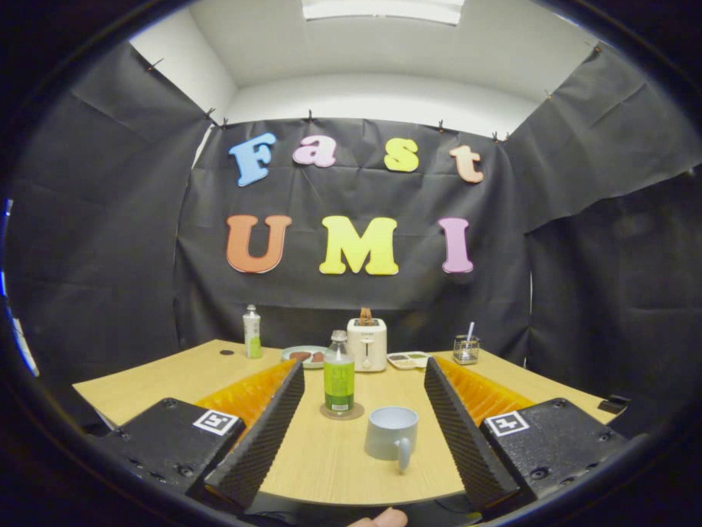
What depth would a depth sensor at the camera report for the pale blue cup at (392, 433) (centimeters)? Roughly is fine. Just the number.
25
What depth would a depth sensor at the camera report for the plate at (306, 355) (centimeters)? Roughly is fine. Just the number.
81
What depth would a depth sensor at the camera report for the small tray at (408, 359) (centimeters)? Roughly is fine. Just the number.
76
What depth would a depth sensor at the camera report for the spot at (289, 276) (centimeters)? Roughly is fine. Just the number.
106
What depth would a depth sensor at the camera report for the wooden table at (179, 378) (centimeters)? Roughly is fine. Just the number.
46
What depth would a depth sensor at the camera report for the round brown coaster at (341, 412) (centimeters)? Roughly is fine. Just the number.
41
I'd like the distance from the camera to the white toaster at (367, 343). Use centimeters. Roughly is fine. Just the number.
70
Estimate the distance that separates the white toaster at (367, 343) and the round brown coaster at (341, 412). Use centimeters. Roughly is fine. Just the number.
31
